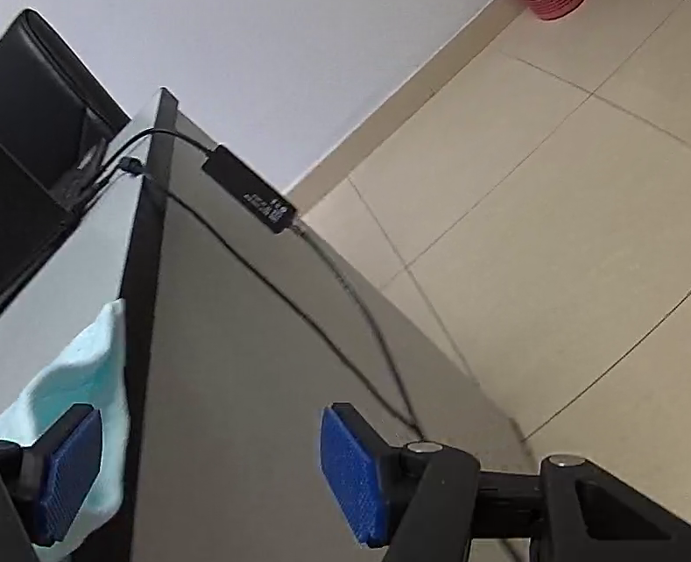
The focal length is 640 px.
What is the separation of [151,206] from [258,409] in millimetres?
164

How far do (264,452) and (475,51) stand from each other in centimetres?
180.0

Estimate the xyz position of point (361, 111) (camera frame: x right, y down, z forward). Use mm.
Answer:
(57, -506, 1942)

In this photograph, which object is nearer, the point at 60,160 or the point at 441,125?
the point at 60,160

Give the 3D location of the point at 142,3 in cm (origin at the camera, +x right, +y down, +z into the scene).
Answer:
(-53.3, -76.5, 162.6)

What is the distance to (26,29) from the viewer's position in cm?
91.3

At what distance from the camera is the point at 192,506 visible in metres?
0.26

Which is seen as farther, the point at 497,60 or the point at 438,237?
the point at 497,60

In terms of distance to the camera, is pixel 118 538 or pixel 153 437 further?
pixel 153 437

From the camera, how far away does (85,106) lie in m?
0.94

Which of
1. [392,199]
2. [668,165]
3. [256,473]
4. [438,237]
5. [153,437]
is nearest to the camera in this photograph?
[153,437]

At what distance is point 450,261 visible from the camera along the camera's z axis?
1.43m

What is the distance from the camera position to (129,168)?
0.47 m

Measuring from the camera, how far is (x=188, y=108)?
180.4 centimetres

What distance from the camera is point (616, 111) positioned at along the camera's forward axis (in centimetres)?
132.5

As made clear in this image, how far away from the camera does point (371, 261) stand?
163.1 centimetres

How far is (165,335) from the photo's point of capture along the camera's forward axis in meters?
0.33

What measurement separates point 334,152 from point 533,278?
3.058ft

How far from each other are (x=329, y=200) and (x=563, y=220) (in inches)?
34.71

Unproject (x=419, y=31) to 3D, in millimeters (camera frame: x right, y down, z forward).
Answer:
(244, -733, 1855)

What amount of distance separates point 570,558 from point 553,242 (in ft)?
4.07

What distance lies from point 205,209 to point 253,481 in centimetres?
24.2

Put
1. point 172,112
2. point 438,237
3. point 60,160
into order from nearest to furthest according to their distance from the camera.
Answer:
point 172,112
point 60,160
point 438,237
